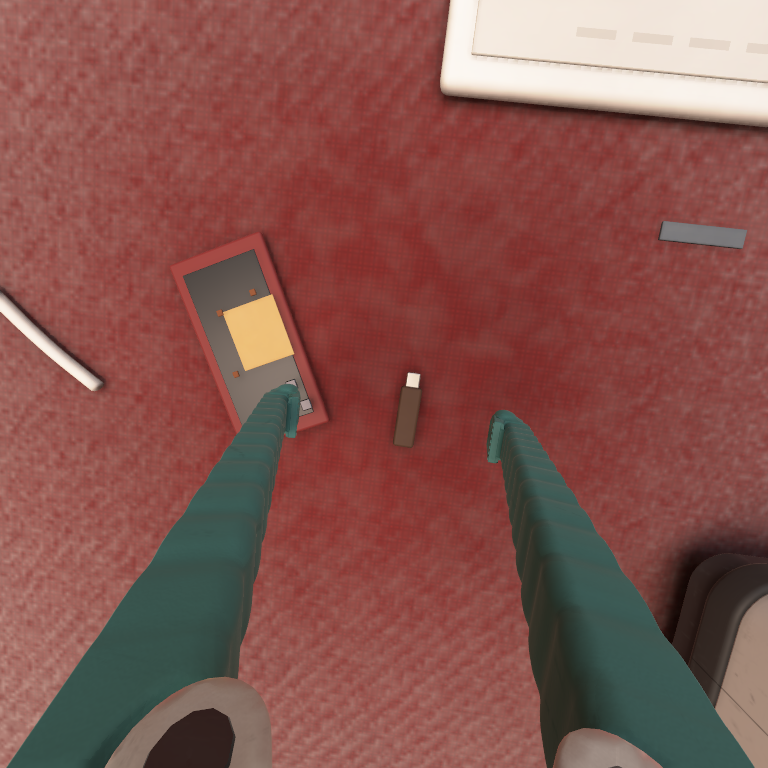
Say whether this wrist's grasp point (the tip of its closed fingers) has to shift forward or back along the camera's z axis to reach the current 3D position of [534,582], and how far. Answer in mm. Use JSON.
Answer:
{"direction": "back", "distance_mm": 208}

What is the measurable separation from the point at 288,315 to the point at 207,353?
12.0 cm

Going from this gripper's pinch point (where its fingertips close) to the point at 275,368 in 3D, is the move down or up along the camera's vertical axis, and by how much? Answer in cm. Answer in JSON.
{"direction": "up", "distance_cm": 5.7}

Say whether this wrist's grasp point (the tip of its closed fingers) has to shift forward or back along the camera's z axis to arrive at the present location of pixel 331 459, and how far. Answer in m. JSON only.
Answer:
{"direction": "forward", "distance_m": 0.105}

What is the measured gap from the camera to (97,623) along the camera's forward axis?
450 millimetres

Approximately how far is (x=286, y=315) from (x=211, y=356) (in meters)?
0.115

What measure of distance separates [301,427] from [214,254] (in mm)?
247

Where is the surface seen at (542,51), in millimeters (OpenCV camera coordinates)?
(173, -363, 318)

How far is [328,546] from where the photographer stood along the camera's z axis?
421 mm

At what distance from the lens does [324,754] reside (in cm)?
46.2

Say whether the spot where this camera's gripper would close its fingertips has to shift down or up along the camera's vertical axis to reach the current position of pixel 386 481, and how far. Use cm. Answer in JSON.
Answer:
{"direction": "down", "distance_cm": 10.0}

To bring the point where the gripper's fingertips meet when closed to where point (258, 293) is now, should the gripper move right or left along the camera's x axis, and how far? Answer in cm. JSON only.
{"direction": "left", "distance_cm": 17.0}

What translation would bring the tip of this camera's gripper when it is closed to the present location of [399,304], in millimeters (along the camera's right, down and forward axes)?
(10, -140, 78)

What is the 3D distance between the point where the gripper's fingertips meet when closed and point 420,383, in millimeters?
104

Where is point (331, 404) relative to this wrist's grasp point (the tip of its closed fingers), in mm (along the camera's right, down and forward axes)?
(-81, -8, 96)

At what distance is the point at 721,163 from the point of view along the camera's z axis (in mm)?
346

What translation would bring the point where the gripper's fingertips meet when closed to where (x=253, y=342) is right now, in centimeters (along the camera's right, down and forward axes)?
(-17.9, -9.0, 7.6)

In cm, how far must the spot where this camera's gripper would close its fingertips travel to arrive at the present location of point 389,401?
9.4

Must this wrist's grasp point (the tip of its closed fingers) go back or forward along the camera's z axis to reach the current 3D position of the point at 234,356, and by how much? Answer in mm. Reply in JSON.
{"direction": "forward", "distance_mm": 81}

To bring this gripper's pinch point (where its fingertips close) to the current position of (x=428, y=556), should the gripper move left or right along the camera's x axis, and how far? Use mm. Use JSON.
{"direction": "right", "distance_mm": 54}
